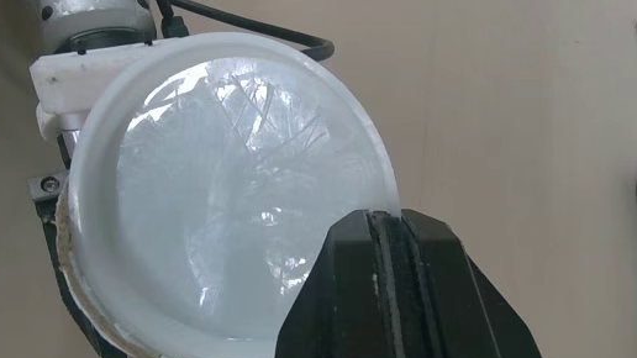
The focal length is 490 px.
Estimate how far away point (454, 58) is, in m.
0.410
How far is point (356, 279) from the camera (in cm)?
6.8
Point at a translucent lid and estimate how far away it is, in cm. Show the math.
Pixel: (225, 148)
Endpoints: (112, 320), (321, 68)
Size in the image = √((321 - 112)² + (320 - 68)²) = 327 px
True size ≈ 7.0 cm
Depth = focal length × true size / size in the image = 490 × 7.0 / 327 = 10.5 cm
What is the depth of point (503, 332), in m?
0.065
